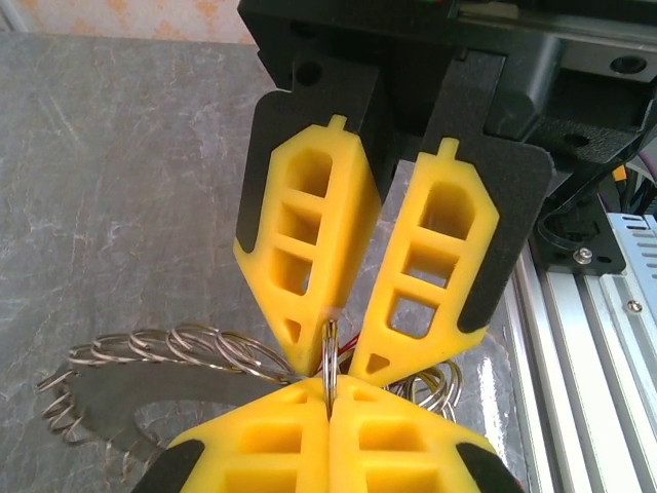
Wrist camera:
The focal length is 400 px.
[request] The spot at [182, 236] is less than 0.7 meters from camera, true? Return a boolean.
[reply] True
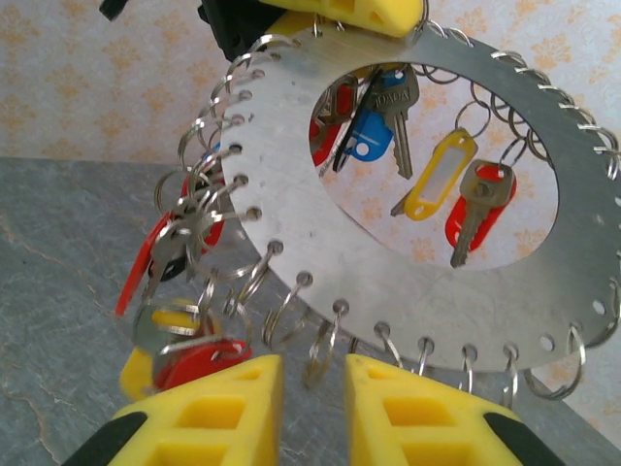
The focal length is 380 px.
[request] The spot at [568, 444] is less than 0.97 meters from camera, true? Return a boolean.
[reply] True
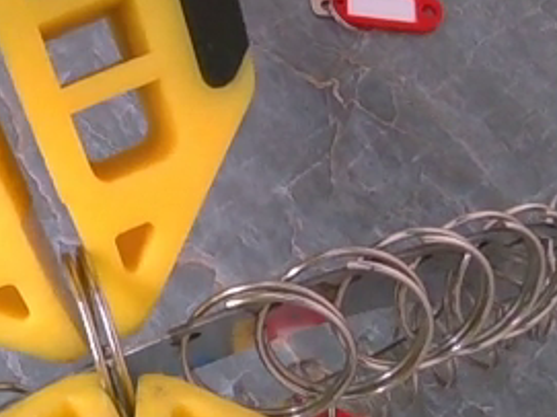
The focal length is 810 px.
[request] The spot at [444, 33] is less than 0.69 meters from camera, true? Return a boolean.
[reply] True
